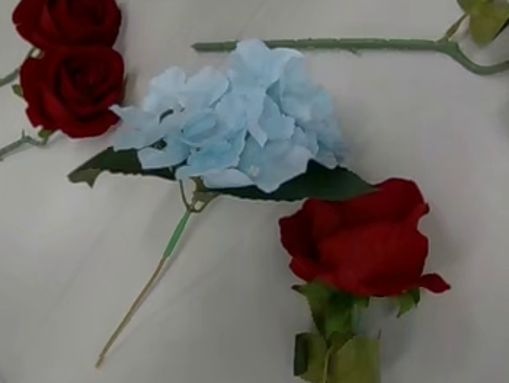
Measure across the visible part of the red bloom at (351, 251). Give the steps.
Real size ≈ 7.0 cm
Edge pixels: (291, 267), (421, 234)
Size in the image = √((421 - 291)² + (267 - 234)²) = 134 px
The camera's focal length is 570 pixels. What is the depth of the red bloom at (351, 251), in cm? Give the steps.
Distance = focal length · real size / size in the image = 570 · 7.0 / 134 = 29.8 cm
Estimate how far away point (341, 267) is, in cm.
30.3
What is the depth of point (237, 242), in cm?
41.1
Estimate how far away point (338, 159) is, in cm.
37.1
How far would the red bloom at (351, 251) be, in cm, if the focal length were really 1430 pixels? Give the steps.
Distance = focal length · real size / size in the image = 1430 · 7.0 / 134 = 74.7 cm
